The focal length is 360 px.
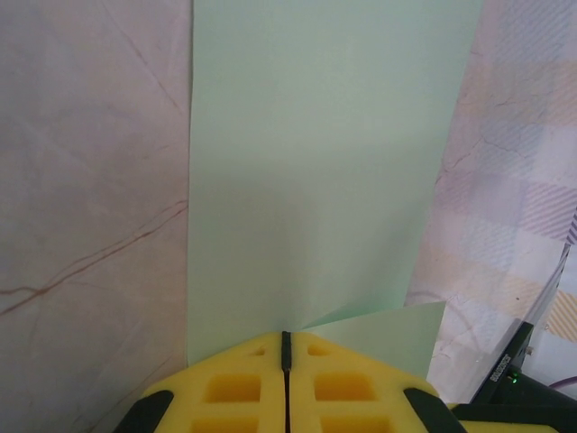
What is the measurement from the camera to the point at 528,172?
0.775ft

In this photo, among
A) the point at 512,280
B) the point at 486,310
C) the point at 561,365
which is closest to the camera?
the point at 486,310

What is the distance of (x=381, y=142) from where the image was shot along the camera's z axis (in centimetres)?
10.2

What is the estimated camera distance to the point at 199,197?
2.56 inches

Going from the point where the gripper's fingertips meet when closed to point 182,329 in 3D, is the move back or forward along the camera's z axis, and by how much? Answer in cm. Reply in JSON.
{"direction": "back", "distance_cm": 2.2}

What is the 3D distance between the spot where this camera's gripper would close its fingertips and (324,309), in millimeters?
18

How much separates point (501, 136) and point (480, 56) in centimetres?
5.9

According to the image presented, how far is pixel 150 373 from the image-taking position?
0.223 ft

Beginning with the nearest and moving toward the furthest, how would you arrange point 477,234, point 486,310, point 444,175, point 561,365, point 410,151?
point 410,151, point 444,175, point 477,234, point 486,310, point 561,365

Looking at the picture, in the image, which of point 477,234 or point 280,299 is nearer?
point 280,299

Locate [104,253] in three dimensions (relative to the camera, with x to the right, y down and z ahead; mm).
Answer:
(-28, 6, 56)

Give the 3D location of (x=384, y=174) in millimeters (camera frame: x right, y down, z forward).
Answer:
(31, -13, 107)

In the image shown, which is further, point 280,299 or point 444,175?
point 444,175

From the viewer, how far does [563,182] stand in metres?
0.345

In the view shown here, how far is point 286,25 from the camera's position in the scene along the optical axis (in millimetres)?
68

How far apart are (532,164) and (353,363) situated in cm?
23.4

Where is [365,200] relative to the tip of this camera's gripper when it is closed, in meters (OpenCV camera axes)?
(0.023, -0.040, 0.011)

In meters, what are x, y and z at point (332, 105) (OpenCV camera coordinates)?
(0.011, -0.026, 0.083)

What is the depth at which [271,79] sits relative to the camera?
0.227 feet

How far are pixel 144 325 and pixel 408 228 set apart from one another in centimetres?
9.8

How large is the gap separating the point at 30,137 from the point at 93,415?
0.048m

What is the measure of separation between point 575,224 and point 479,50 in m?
0.540

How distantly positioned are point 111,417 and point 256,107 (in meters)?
0.064

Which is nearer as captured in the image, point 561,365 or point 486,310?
point 486,310

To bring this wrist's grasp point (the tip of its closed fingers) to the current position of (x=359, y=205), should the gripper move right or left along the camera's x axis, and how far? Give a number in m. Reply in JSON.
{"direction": "right", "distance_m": 0.021}

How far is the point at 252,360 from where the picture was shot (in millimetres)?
74

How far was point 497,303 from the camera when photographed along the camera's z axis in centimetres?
27.8
